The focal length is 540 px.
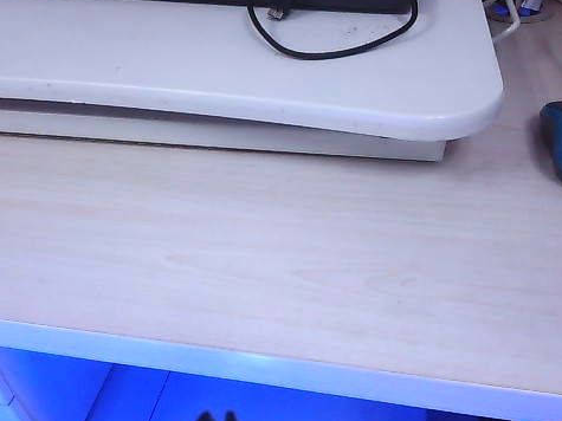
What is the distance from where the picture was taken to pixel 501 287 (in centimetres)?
28.8

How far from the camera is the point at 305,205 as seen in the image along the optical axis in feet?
1.131

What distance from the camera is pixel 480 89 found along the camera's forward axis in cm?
33.1

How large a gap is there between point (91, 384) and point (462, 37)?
89.4 cm

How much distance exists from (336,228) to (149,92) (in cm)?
15.2

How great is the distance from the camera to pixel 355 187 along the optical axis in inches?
14.02

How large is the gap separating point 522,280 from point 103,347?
0.736 feet

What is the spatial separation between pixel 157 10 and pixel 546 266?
0.361 meters

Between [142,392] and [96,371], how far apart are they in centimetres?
10.3

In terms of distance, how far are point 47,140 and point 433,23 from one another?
12.18 inches

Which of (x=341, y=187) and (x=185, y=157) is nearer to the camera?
(x=341, y=187)

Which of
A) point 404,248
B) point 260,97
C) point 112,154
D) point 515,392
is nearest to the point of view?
point 515,392

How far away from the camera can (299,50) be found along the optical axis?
0.386m

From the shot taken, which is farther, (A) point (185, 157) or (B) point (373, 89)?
(A) point (185, 157)

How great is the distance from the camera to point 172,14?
45.2cm

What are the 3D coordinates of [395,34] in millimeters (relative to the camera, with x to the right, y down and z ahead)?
(81, -125, 384)

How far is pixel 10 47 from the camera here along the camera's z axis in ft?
1.354

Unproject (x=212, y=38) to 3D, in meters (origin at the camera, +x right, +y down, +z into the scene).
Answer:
(-0.053, -0.132, 0.411)

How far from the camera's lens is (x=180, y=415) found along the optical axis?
103.4 centimetres

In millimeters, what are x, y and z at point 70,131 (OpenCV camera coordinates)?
(-158, -59, 403)

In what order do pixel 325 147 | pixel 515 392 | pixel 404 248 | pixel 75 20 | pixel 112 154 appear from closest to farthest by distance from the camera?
pixel 515 392 < pixel 404 248 < pixel 325 147 < pixel 112 154 < pixel 75 20

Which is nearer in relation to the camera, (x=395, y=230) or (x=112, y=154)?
(x=395, y=230)

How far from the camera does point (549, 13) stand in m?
0.563
